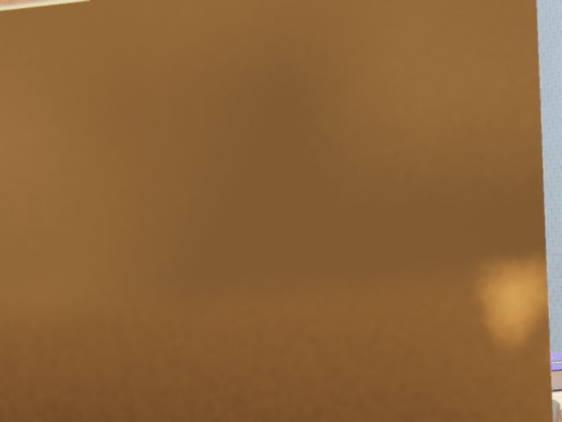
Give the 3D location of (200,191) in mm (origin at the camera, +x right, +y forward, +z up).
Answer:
(-28, 302, 7)

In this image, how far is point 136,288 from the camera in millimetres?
326

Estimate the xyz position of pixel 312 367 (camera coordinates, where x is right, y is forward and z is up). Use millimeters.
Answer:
(11, 318, -57)

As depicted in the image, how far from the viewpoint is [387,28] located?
262 millimetres

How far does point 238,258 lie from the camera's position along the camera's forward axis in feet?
1.01

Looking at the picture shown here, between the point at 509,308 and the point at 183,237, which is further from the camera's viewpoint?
the point at 183,237

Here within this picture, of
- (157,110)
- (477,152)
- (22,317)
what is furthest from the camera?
(22,317)

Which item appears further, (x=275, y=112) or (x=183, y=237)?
(x=183, y=237)

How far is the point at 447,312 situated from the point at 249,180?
0.261ft

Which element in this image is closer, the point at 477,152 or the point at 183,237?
the point at 477,152

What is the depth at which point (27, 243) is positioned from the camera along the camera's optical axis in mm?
332

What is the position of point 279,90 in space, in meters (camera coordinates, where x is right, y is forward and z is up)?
(0.000, 0.279, 0.038)

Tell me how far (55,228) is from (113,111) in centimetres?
5.5

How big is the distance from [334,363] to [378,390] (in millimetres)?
18

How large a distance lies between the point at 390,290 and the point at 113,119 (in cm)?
11.1

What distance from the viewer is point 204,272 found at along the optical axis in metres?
0.32

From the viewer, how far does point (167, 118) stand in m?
0.29

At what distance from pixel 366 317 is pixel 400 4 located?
108mm

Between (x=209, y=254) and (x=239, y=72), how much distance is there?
0.07 metres

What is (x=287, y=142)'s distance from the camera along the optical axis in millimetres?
286

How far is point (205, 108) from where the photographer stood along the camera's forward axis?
28.9 cm

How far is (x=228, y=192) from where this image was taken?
29.9 cm

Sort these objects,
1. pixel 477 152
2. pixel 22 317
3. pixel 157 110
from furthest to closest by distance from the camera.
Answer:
pixel 22 317 > pixel 157 110 > pixel 477 152
